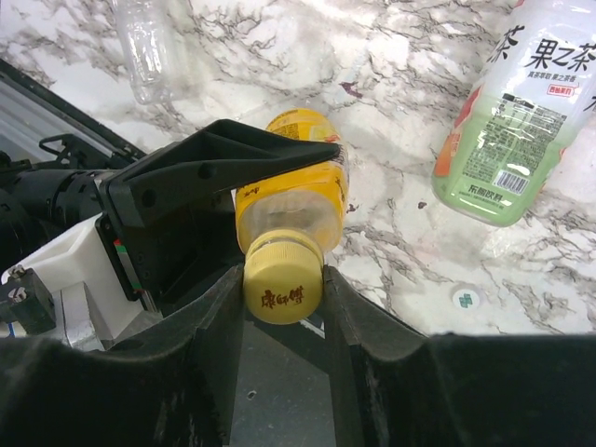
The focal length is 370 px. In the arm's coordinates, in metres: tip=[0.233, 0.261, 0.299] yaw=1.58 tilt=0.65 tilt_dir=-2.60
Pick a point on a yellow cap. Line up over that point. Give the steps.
Yellow cap: at (284, 260)
Going straight down, the gripper lands at: (286, 274)
Error right in the image ≈ 0.006 m
Error up in the image ≈ 0.014 m
Image right, in the arm's axes = (cos(yaw), sin(yaw)) = (cos(1.58), sin(1.58)) = (-0.009, 1.000)
Image up, in the arm's axes = (-sin(yaw), cos(yaw)) = (-1.000, -0.009)
Move = error right * image right + error up * image up = 0.006 * (-0.009, 1.000) + 0.014 * (-1.000, -0.009) = (-0.014, 0.006) m
Target = tip + move = (0.233, 0.261) + (-0.014, 0.006) = (0.219, 0.267) m
Length of the move = sqrt((-0.014)^2 + 0.006^2) = 0.015 m
Already lined up (within 0.02 m)? 0.015 < 0.02, so yes
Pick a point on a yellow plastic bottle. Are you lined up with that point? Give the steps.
Yellow plastic bottle: at (291, 213)
Going straight down, the gripper lands at: (286, 274)
Error right in the image ≈ -0.008 m
Error up in the image ≈ 0.018 m
Image right, in the arm's axes = (cos(yaw), sin(yaw)) = (cos(1.58), sin(1.58)) = (-0.009, 1.000)
Image up, in the arm's axes = (-sin(yaw), cos(yaw)) = (-1.000, -0.009)
Move = error right * image right + error up * image up = -0.008 * (-0.009, 1.000) + 0.018 * (-1.000, -0.009) = (-0.018, -0.008) m
Target = tip + move = (0.233, 0.261) + (-0.018, -0.008) = (0.215, 0.253) m
Length of the move = sqrt((-0.018)^2 + (-0.008)^2) = 0.01970 m
Lined up (within 0.02 m)? 0.01970 < 0.02, so yes
